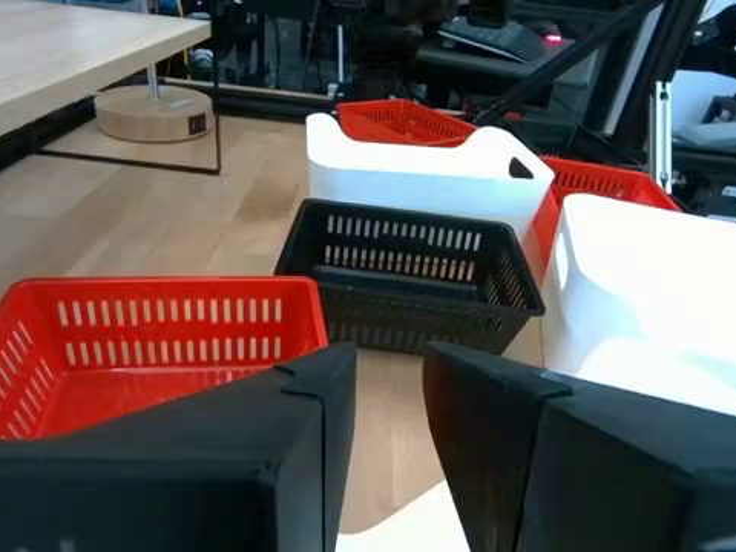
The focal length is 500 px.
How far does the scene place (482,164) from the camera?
1.751 feet

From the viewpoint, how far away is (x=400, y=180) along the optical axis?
1.294ft

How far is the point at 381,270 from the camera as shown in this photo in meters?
0.416

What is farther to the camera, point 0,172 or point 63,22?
point 0,172

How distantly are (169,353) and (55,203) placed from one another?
0.949 feet

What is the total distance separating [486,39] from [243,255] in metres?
0.892

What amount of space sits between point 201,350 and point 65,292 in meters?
0.083

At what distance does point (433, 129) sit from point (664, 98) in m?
0.350

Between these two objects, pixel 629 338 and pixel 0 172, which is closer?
pixel 629 338

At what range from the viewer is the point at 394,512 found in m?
0.250

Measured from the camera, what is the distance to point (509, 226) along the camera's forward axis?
1.274 ft

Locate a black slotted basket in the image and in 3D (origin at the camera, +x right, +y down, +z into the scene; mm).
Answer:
(411, 276), at (36, 1, 414)

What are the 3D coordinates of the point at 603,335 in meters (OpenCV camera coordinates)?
(0.139, 0.035, 0.299)

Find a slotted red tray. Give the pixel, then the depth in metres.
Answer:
(128, 361), 0.296 metres

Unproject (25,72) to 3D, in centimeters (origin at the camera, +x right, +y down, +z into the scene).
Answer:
(-17.9, -10.6, 25.0)

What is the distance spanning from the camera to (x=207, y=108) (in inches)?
26.48

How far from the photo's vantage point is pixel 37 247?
0.407 m

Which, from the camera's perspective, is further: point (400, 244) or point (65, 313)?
point (400, 244)

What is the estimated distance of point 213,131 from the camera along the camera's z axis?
695mm
